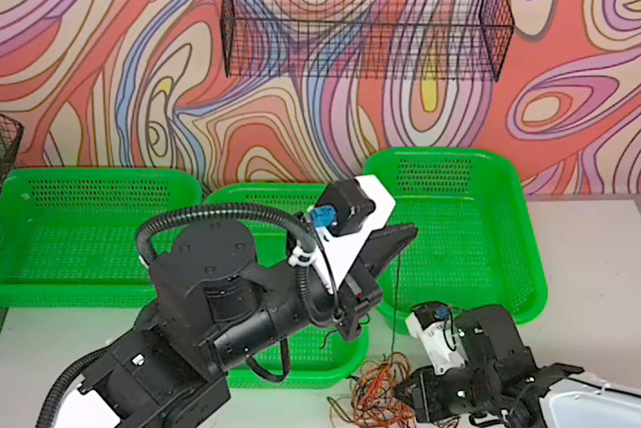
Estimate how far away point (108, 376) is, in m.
0.474
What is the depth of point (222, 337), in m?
0.495
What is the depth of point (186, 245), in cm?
45.3
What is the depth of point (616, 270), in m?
1.138
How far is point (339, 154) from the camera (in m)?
1.214
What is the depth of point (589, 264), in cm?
115.0
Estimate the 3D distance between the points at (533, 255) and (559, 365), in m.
0.348
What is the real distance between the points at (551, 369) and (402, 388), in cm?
23.5
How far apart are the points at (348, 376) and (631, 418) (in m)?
0.403
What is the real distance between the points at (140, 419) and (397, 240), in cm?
24.8
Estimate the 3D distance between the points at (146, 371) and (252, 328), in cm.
8.4
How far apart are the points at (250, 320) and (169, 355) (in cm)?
6.5
